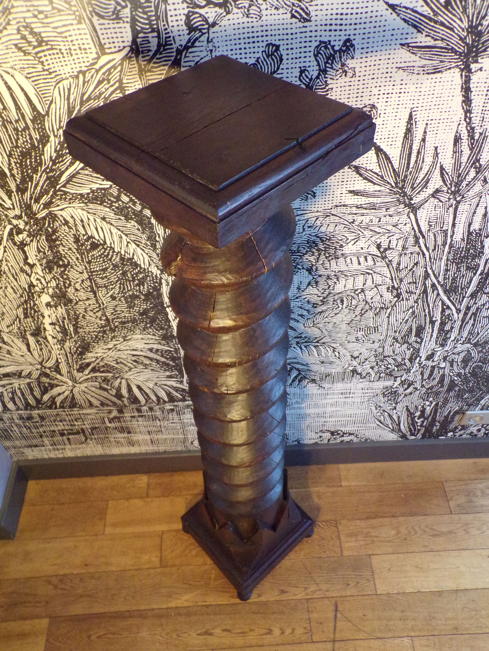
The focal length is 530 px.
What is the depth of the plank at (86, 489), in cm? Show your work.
Endpoints: (25, 493), (147, 484)
Real span ≈ 39.0 cm
Apparent span = √((147 − 25)² + (493 − 484)²) = 122 px
Depth = focal length × real span ÷ apparent span = 530 × 39.0 ÷ 122 = 169.4 cm
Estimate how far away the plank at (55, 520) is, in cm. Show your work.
Endpoints: (19, 523), (105, 516)
Real span ≈ 26.8 cm
Apparent span = √((105 − 19)² + (523 − 516)²) = 86 px
Depth = focal length × real span ÷ apparent span = 530 × 26.8 ÷ 86 = 165.2 cm
